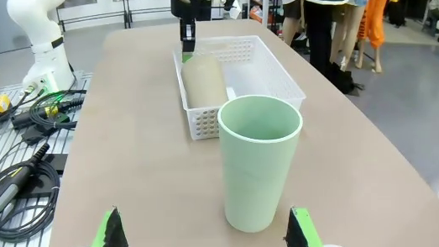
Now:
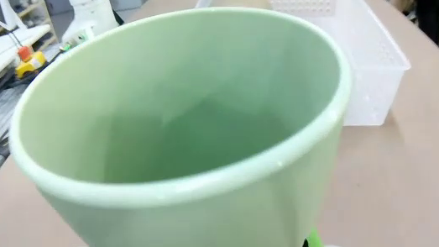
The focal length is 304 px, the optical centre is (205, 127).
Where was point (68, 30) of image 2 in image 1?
[28, 74]
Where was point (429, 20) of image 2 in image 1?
[319, 40]
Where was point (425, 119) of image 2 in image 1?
[316, 122]
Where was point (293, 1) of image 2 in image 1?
[226, 55]
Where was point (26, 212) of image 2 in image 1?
[107, 203]
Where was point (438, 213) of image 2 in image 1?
[329, 164]
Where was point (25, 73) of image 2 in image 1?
out of view
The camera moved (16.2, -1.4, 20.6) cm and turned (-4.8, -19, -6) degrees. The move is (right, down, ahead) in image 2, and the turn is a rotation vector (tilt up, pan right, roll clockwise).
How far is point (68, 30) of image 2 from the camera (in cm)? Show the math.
Match in image 1: (28, 74)
Lens distortion: too large to triangulate
Estimated depth ~ 81.5 cm
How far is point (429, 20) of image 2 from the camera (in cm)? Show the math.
Match in image 1: (319, 40)
Lens distortion: too large to triangulate
Estimated depth ~ 134.9 cm
